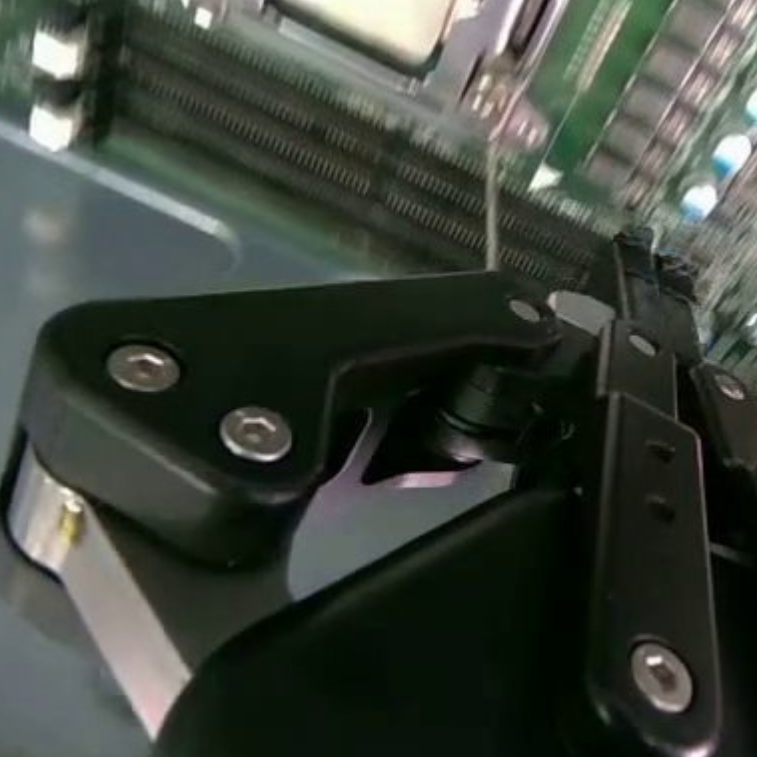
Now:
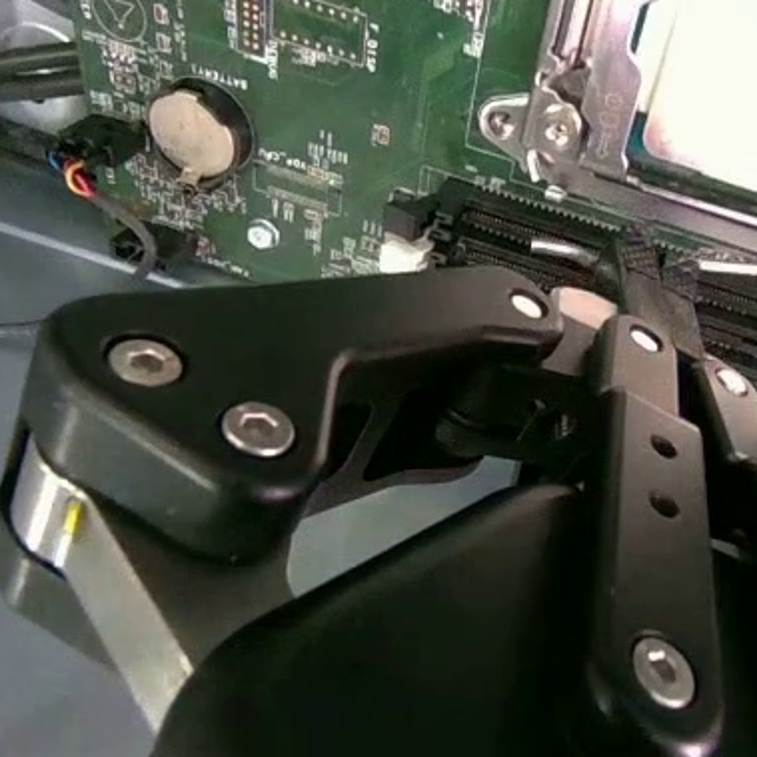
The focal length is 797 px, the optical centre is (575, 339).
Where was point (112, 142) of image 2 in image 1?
out of view
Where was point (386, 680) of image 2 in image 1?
on the gripper
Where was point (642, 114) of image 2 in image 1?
out of view
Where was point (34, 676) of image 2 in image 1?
out of view
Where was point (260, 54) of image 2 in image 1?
out of view
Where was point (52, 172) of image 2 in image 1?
out of view
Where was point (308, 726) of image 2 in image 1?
on the gripper
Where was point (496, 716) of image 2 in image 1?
on the gripper
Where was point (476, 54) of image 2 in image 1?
out of view
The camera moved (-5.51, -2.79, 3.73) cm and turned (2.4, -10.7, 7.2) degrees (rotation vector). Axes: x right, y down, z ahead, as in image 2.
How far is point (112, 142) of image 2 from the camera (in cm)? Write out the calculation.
Match in image 1: out of view, so can't triangulate
Depth by eye ≈ 17.4 cm
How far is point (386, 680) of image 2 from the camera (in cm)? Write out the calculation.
Match in image 1: it moves with the camera, so can't triangulate
Depth by eye ≈ 6.1 cm
